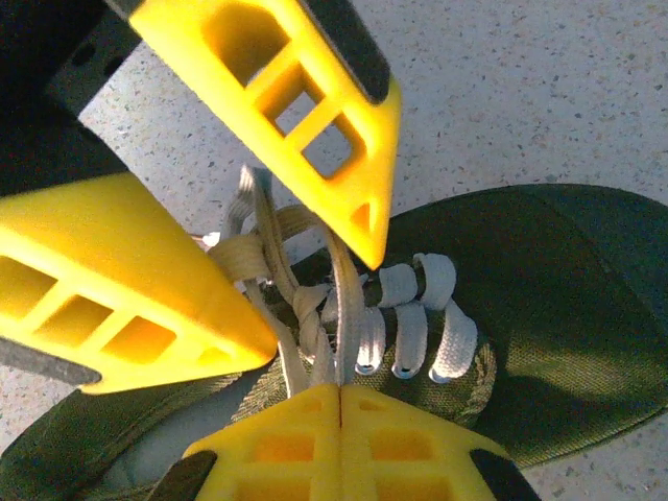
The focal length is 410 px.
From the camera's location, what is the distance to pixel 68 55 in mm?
85

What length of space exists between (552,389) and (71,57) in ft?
0.510

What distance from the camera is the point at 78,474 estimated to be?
0.482 feet

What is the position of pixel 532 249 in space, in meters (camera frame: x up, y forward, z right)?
(0.002, 0.145, 0.070)

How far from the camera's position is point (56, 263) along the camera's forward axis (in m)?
0.067

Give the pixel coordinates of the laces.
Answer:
(407, 314)

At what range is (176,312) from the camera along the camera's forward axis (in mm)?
80

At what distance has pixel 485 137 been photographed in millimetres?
208

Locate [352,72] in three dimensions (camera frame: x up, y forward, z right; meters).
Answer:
(0.030, 0.066, 0.003)

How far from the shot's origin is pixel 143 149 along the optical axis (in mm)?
246

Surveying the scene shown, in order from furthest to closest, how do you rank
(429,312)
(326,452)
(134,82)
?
(134,82) > (429,312) > (326,452)

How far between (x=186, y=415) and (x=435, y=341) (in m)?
0.092

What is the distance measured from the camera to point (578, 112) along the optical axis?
0.667ft

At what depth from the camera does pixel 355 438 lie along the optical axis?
0.219ft

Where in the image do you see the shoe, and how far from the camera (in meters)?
(564, 314), 0.132 meters

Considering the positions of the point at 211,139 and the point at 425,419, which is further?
the point at 211,139

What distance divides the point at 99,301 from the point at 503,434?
0.393ft

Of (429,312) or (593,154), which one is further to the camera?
(593,154)

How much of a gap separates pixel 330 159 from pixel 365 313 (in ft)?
0.410
